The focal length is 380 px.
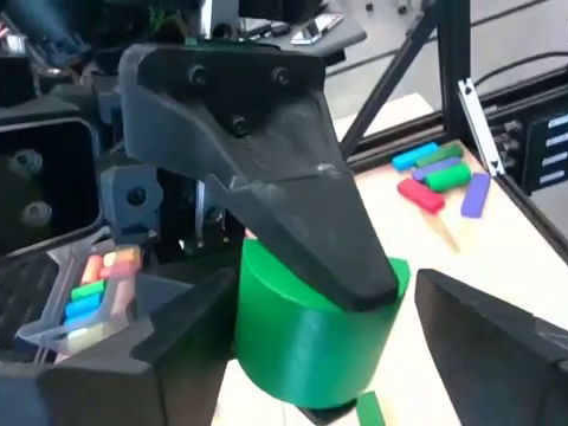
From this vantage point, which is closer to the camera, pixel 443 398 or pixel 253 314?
pixel 253 314

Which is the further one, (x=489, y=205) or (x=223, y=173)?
(x=489, y=205)

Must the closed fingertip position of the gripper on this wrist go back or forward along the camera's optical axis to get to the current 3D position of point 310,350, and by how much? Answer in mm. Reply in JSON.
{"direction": "back", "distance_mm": 30}

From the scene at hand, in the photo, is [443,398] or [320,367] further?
[443,398]

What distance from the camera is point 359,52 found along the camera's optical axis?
2981mm

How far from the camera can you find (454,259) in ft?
1.611

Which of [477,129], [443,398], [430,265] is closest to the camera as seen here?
[443,398]

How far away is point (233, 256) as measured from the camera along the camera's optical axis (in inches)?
5.54

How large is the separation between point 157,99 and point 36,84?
55 millimetres

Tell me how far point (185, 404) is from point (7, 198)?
91mm

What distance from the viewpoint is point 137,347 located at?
6.3 centimetres

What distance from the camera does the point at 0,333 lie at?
163.6 centimetres

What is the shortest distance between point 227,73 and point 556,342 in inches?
3.75

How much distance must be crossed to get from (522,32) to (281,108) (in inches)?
118.83

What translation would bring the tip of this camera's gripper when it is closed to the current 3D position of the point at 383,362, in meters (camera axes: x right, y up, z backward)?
(0.101, -0.151, -0.322)

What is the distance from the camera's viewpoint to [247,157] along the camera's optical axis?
95mm

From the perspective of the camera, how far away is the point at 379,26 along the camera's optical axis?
10.437ft

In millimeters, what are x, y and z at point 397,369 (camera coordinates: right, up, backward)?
(126, -175, -421)

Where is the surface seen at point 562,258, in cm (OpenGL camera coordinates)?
(33.2, -5.4, -44.4)

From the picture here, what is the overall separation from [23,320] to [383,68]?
8.618 feet

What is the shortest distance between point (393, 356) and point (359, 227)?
1.304ft

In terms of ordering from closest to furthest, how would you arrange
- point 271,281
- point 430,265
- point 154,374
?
point 154,374 < point 271,281 < point 430,265

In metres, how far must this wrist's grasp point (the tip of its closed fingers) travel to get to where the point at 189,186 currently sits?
0.061

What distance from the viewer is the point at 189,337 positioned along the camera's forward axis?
2.80 inches

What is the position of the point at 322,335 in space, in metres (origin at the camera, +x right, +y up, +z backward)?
(0.008, -0.025, -0.077)

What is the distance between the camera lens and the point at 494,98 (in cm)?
65.6

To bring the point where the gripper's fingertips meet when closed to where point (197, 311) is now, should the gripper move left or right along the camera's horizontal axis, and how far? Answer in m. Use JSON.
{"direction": "left", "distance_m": 0.030}
